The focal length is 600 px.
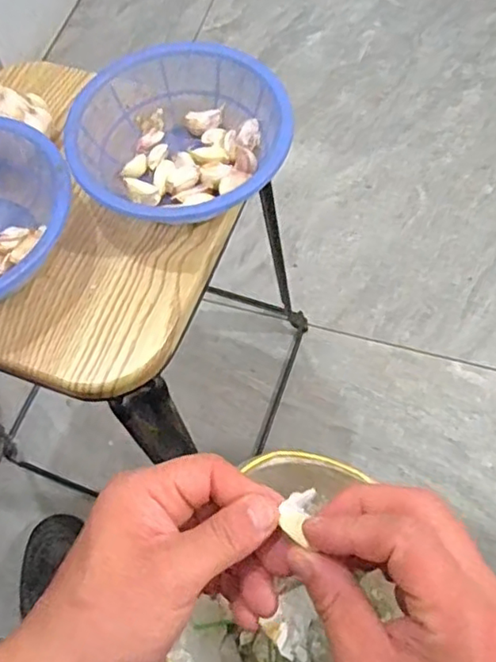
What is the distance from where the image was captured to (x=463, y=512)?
78.0 cm

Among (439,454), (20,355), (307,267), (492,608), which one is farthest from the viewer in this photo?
(307,267)

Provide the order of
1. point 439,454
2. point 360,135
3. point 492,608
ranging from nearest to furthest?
point 492,608 < point 439,454 < point 360,135

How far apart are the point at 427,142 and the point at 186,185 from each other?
0.721 m

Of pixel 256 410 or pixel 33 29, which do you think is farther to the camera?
pixel 33 29

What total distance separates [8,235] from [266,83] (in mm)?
224

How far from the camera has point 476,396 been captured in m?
0.848

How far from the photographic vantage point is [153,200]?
436mm

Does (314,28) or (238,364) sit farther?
(314,28)

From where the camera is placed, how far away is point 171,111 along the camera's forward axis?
488mm

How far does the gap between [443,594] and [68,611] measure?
0.145m

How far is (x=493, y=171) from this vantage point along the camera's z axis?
1.004 metres

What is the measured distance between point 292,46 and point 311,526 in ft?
3.633

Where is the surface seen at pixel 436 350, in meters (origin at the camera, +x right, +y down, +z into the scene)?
(0.272, 0.028, 0.880)

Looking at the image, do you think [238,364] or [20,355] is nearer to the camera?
[20,355]

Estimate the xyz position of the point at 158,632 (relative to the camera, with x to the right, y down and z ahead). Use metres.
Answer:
(-0.036, 0.120, 0.245)

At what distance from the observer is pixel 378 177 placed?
1.016 m

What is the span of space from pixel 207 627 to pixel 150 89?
0.510 m

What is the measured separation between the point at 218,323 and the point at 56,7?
0.770m

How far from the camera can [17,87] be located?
20.40 inches

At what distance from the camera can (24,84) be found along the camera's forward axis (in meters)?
0.517

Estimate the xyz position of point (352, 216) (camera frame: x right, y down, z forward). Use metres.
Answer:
(0.170, -0.188, 0.977)

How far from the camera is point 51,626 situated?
9.63 inches
